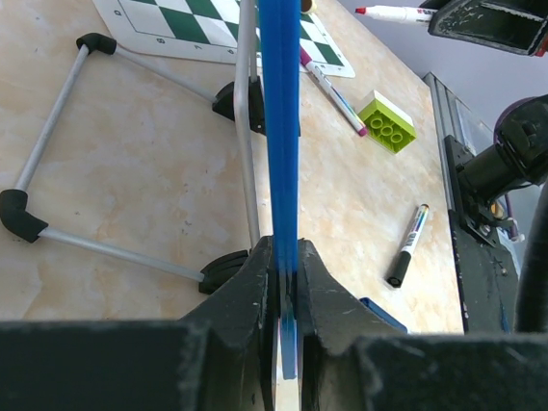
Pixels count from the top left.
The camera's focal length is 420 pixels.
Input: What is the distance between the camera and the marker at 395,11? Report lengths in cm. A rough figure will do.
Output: 26 cm, roughly.
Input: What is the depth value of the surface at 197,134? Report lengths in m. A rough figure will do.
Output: 0.29 m from the camera.
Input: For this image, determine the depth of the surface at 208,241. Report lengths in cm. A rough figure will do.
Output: Close to 25 cm.
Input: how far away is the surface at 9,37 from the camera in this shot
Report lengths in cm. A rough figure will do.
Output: About 24 cm.
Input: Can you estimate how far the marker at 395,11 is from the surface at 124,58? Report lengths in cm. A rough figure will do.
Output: Around 18 cm.
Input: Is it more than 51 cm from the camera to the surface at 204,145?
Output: No.
